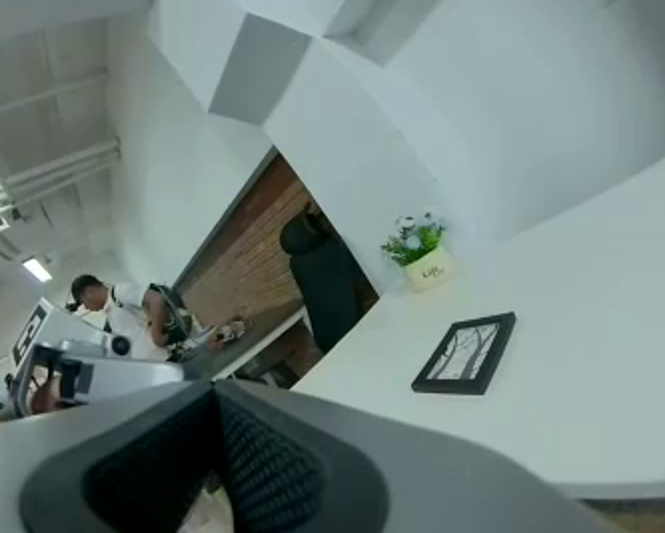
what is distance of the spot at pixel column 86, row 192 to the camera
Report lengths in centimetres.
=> Depth: 277.1 cm.
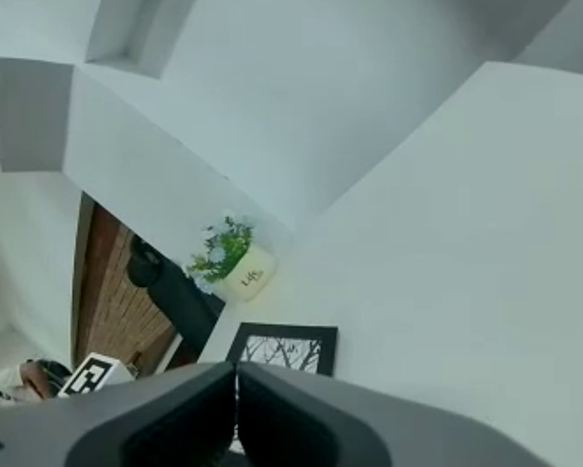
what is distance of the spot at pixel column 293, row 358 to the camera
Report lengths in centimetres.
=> Depth: 24.2 cm.
